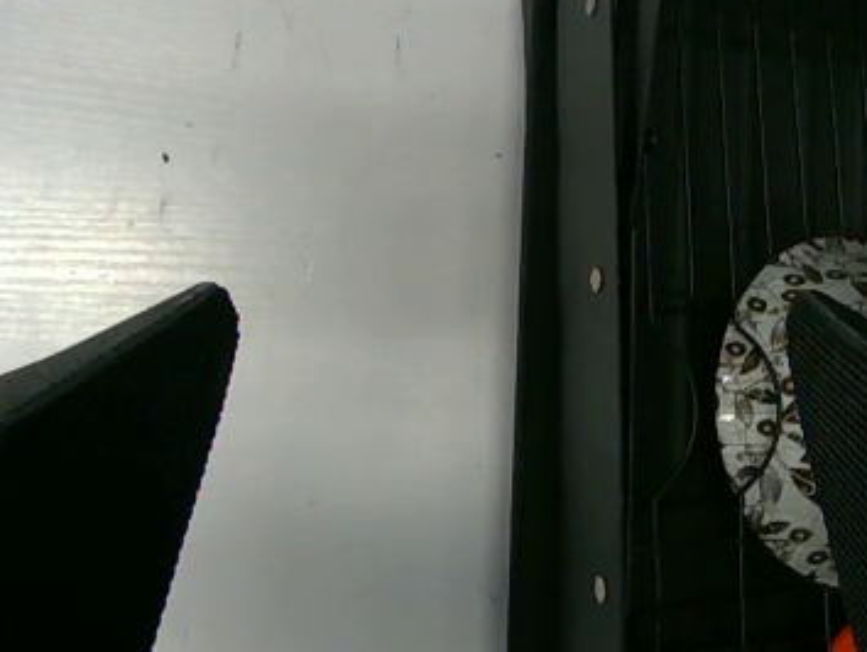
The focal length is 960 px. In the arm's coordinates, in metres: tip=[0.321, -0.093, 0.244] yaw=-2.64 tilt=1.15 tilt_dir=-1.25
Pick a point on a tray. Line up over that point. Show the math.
Tray: at (586, 334)
Going straight down, the gripper lands at: (309, 371)
Gap right in the picture ≈ 0.079 m
Gap up in the picture ≈ 0.010 m
Picture right, in the arm's axes = (cos(yaw), sin(yaw)) = (cos(-2.64), sin(-2.64)) = (-0.877, -0.481)
Picture up, in the arm's axes = (-sin(yaw), cos(yaw)) = (0.481, -0.877)
Move = gap right · picture right + gap up · picture up = 0.079 · (-0.877, -0.481) + 0.010 · (0.481, -0.877) = (-0.064, -0.047) m
Goal = tip + move = (0.321, -0.093) + (-0.064, -0.047) = (0.257, -0.140) m
Length of the move = √((-0.064)² + (-0.047)²) = 0.079 m
Already lined up (within 0.02 m)? 0.079 ≥ 0.02, so no
